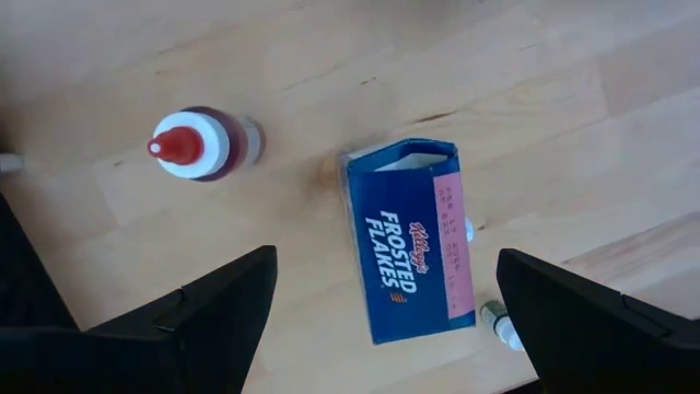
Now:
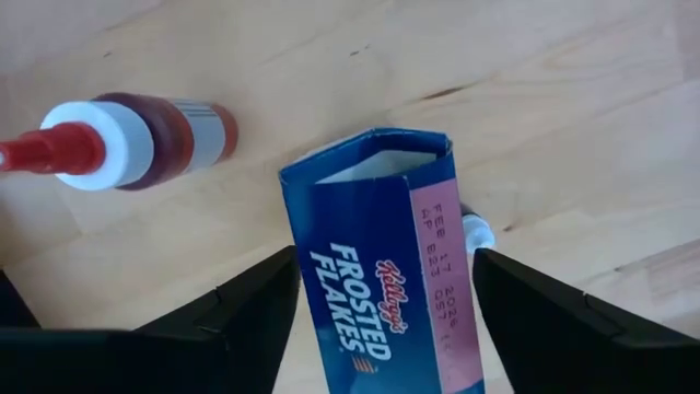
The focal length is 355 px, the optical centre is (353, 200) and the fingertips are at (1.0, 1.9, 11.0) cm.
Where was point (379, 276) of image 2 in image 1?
[411, 233]
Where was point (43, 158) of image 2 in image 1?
[176, 149]
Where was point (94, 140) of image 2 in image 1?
[199, 140]
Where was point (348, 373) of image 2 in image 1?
[386, 303]
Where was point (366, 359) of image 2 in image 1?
[400, 292]
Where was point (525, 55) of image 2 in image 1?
[494, 92]
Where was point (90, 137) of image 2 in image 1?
[197, 138]
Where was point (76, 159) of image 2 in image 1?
[188, 153]
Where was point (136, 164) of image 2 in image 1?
[220, 160]
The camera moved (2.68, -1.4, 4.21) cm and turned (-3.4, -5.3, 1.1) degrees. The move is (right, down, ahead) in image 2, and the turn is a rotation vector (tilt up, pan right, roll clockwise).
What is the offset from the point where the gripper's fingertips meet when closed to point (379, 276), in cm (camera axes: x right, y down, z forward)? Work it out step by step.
Match in image 1: (411, 233)
Lens distortion: small
Corrected for the turn = (411, 233) rotated by (3.4, 5.3, -1.1) degrees = (445, 211)
Disparity in x = 445 - 379 = 66 px
Pixels from centre = 445 - 353 = 92 px
Depth = (focal length · move right - pixels from centre · move ahead) / disparity = (355 · 2.68 - 92 · 4.21) / 66 = (951.4 - 387.32) / 66 = 564.08 / 66 = 8.5 cm
Right of the camera = (x - centre x) · depth / focal length = (379 - 353) · 8.5 / 355 = 0.6 cm
Down from the camera = (y - centre y) · depth / focal length = (276 - 200) · 8.5 / 355 = 1.8 cm
Offset = (right, down, depth) - fingertips = (0.6, 1.8, 8.5) - (1.0, 1.9, 11.0) = (-0.4, -0.1, -2.5) cm
Would the fingertips close on that exact spot? yes
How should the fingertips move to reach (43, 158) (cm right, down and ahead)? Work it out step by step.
Match in image 1: (176, 149)
Lens distortion: small
Corrected for the turn = (176, 149) rotated by (3.4, 5.3, -1.1) degrees = (213, 133)
Disparity in x = 213 - 43 = 170 px
Pixels from centre = 213 - 353 = -140 px
Depth = (focal length · move right - pixels from centre · move ahead) / disparity = (355 · 2.68 - (-140) · 4.21) / 170 = (951.4 - (-589.4)) / 170 = 1540.8 / 170 = 9.1 cm
Right of the camera = (x - centre x) · depth / focal length = (43 - 353) · 9.1 / 355 = -7.9 cm
Down from the camera = (y - centre y) · depth / focal length = (158 - 200) · 9.1 / 355 = -1.1 cm
Offset = (right, down, depth) - fingertips = (-7.9, -1.1, 9.1) - (1.0, 1.9, 11.0) = (-8.9, -3.0, -1.9) cm
Would the fingertips close on that exact spot? no
